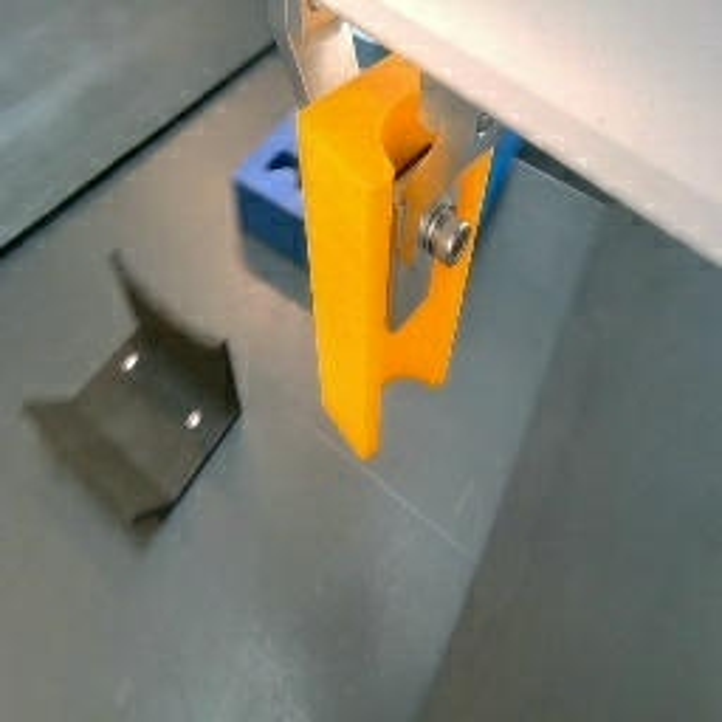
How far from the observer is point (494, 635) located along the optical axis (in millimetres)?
274

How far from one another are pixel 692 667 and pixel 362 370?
0.192 metres

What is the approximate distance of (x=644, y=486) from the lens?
271 millimetres

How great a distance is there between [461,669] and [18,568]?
0.309 meters

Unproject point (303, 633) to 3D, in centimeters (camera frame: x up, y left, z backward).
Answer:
(-14.0, 3.4, -29.9)

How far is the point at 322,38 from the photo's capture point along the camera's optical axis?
121 mm

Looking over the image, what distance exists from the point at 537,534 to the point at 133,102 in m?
0.548

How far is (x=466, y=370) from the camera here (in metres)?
0.405

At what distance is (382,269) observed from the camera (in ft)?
0.413

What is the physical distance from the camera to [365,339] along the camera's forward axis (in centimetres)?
14.2

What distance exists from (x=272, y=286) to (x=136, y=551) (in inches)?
8.50

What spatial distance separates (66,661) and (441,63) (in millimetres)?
345

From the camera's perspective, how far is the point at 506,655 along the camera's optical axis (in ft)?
0.858

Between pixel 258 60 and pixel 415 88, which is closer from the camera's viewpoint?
pixel 415 88

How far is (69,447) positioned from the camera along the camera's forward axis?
0.312m

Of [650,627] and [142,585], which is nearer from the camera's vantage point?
[650,627]

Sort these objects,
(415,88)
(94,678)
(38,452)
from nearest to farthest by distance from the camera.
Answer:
(415,88)
(94,678)
(38,452)

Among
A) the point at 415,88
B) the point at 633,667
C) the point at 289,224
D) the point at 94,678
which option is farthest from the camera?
the point at 289,224

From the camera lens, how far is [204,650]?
0.292 m

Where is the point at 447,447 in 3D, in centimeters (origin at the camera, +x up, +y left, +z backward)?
(-5.4, -7.9, -36.9)

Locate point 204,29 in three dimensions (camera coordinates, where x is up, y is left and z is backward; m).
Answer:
(0.333, 0.198, -0.583)

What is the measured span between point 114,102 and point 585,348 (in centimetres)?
54.2

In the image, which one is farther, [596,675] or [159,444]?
[159,444]
